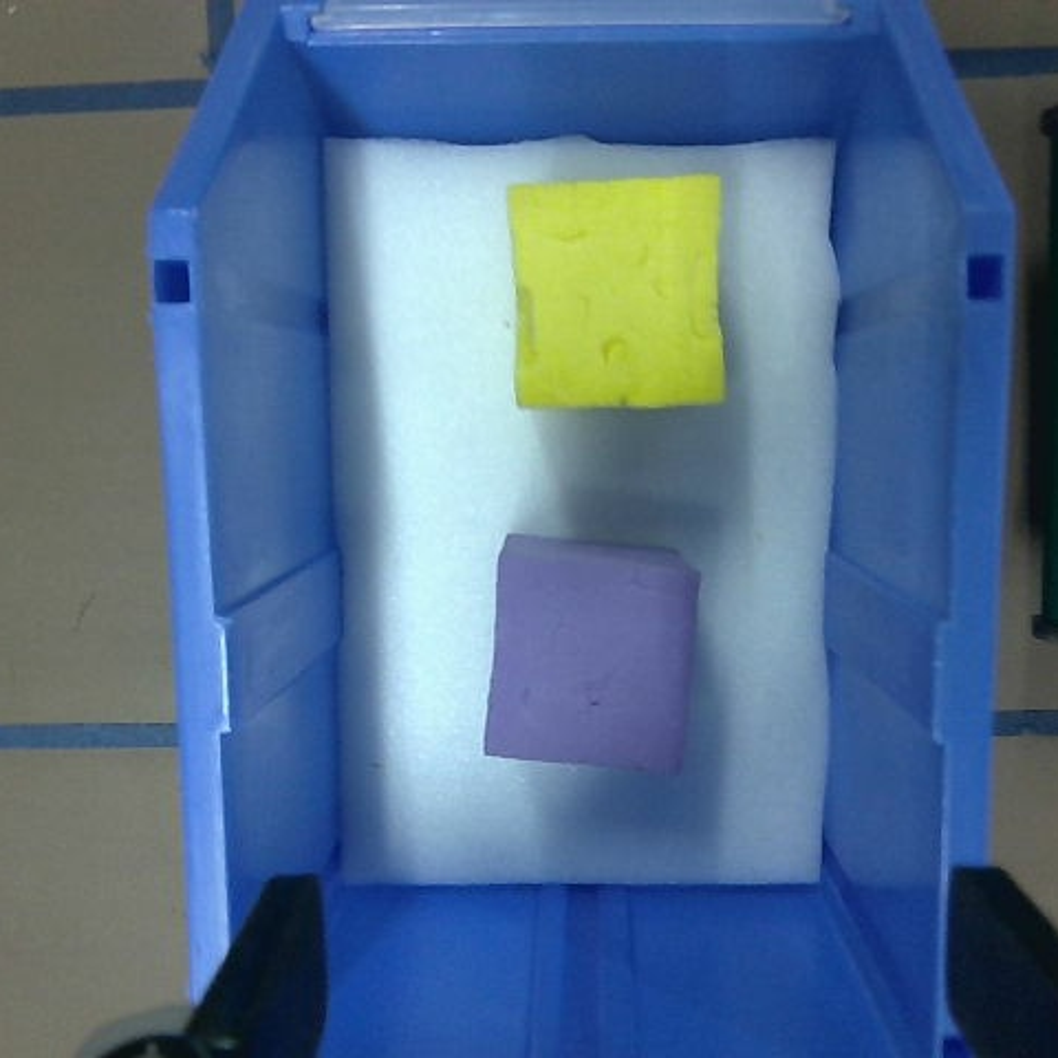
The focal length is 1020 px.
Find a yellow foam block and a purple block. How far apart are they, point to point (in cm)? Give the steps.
Yellow foam block: pixel (613, 254), depth ≈ 29.5 cm
Purple block: pixel (594, 627), depth ≈ 30.1 cm
Difference in the image plane ≈ 10.8 cm
Depth difference = 30.1 - 29.5 = 0.6 cm
Distance = sqrt(difference in the image plane^2 + depth difference^2) = sqrt(10.8^2 + 0.6^2) = 10.8 cm
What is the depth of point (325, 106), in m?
0.33
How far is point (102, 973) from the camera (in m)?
0.42
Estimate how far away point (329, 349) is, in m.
0.35
